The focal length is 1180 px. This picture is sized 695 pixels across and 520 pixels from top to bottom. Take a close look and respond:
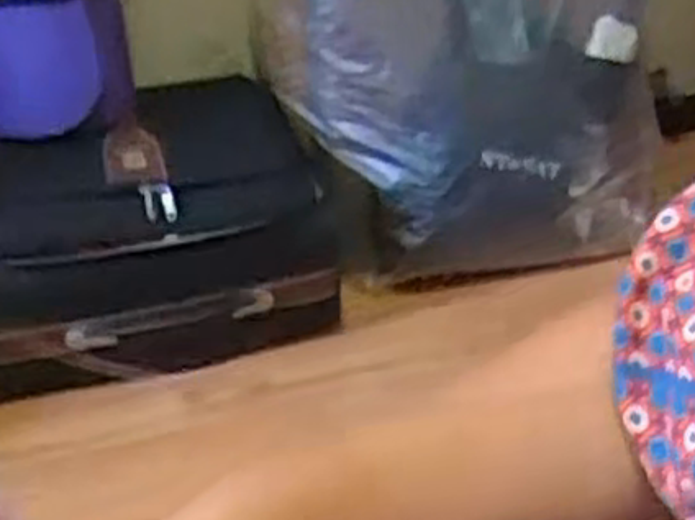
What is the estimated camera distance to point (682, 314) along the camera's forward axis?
0.41m

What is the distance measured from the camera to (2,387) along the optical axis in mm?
1401

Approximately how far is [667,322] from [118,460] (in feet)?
3.32

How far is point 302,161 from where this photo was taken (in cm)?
152.1

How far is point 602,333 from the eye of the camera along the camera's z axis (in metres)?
0.46

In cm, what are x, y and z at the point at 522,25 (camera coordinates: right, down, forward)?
(22.8, -30.6, 151.6)

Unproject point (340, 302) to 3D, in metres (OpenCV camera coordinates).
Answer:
(-0.009, 0.053, 1.490)

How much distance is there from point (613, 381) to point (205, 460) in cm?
94.2

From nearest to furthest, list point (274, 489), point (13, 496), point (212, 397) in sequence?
point (274, 489)
point (13, 496)
point (212, 397)

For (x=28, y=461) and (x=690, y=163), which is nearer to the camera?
(x=28, y=461)

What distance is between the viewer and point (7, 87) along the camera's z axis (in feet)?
5.07

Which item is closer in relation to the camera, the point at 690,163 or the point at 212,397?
the point at 212,397

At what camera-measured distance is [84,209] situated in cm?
137.3

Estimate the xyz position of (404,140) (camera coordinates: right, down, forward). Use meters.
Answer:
(0.074, -0.156, 1.526)

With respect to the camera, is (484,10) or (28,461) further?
(484,10)

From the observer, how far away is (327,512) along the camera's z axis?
39.6 cm

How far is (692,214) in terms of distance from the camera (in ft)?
1.42

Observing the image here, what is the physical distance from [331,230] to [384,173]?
0.12 metres

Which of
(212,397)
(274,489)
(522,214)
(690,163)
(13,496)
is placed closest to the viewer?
(274,489)

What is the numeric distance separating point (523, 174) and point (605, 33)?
225 mm

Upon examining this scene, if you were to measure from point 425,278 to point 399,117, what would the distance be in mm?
219

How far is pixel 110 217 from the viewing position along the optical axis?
1.37 m

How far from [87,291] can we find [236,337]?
0.617 ft
